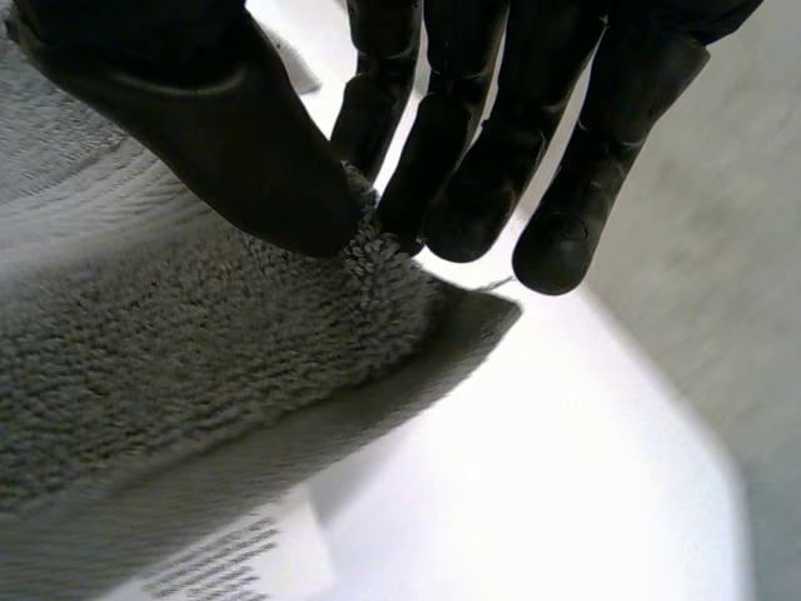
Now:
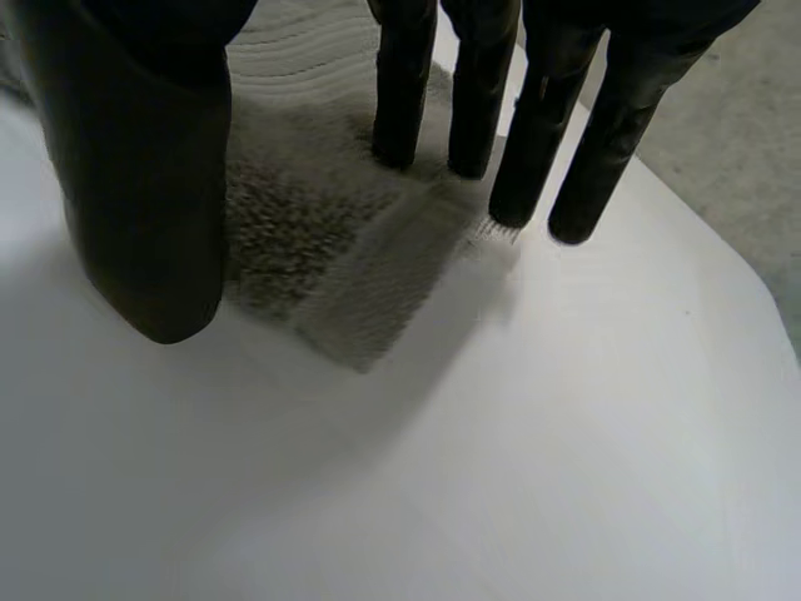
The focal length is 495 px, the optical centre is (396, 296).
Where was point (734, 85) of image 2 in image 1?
[711, 293]
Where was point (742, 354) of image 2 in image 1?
[672, 571]
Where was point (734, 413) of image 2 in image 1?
out of view
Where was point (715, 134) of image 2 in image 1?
[694, 330]
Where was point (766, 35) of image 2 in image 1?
[738, 259]
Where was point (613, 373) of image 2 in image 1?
out of view
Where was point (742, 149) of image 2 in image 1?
[718, 348]
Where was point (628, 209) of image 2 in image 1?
[592, 412]
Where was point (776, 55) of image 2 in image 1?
[747, 277]
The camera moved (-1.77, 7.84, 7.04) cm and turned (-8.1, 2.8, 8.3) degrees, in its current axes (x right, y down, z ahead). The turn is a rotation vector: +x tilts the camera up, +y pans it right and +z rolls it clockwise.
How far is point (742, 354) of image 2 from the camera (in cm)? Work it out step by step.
Same point in image 1: (672, 571)
Lens distortion: small
Corrected for the turn = (672, 571) rotated by (8.1, -2.8, -8.3) degrees = (655, 444)
Parallax in y = 444 − 354 = 90 px
Pixels from centre = 444 − 296 = 148 px
Depth = (focal length × move down − pixels from centre × move ahead) ÷ parallax = (495 × 7.84 − 148 × 7.04) ÷ 90 = (3880.8 − 1041.92) ÷ 90 = 2838.88 ÷ 90 = 31.5 cm
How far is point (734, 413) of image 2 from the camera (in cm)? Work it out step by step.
Same point in image 1: out of view, so can't triangulate
Estimated depth ≈ 23.7 cm
